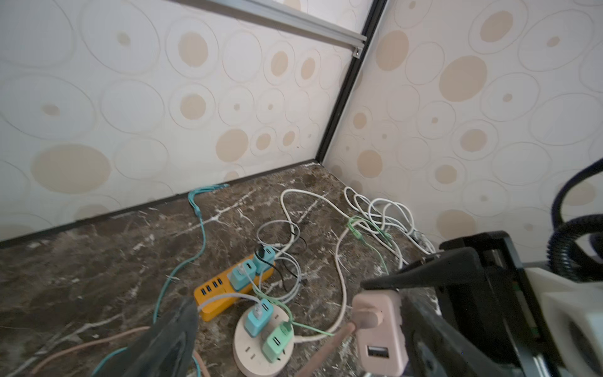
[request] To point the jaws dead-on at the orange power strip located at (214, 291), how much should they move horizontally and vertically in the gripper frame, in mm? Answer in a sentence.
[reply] It's 149 mm to the left and 238 mm down in the gripper's frame.
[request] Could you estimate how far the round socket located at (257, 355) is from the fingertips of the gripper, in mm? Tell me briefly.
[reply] The round socket located at (257, 355) is 313 mm away.
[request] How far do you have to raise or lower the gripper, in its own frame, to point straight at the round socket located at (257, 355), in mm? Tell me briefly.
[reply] It's 280 mm down in the gripper's frame.
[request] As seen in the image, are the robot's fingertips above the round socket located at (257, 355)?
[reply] Yes.
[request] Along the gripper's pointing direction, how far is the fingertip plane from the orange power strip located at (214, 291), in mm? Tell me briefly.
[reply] 203 mm forward.
